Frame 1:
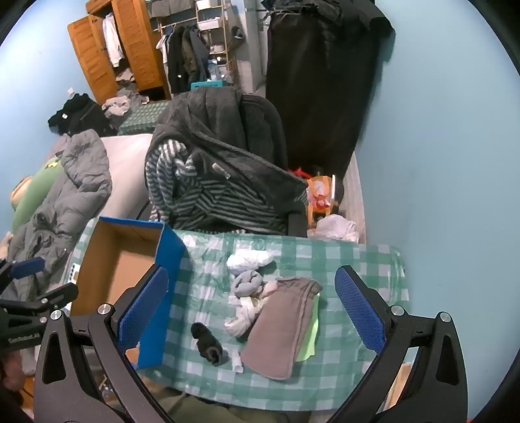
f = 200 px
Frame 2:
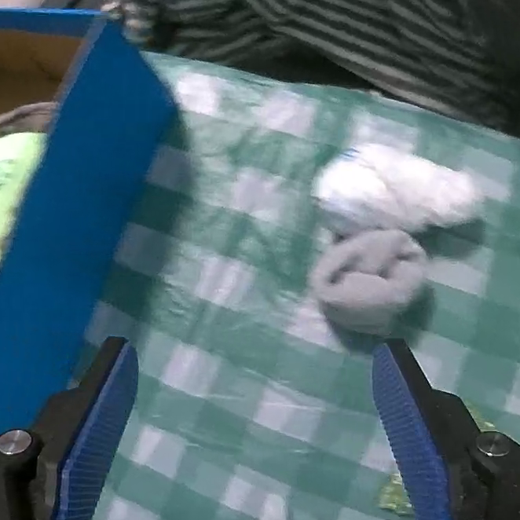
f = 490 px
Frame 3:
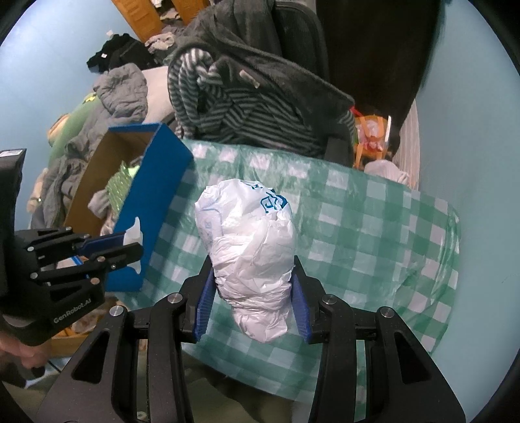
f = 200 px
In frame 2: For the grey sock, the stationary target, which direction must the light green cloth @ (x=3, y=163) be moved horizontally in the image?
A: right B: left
A
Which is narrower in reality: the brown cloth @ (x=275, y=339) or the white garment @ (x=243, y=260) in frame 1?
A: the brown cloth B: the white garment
B
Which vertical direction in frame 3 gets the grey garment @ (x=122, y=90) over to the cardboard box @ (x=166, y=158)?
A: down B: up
A
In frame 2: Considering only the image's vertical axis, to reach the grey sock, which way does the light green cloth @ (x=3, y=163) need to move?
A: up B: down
B
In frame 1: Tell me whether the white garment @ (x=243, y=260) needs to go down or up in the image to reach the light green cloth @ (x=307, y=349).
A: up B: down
B
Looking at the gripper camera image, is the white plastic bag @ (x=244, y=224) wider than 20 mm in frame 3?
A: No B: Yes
B
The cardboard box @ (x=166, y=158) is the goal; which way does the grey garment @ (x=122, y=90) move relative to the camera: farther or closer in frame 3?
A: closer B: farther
A
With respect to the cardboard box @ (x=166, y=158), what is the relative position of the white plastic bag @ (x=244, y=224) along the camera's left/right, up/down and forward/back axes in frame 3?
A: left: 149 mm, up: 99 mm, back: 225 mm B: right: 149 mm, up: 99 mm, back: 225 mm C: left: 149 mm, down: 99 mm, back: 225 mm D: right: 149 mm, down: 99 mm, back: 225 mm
D
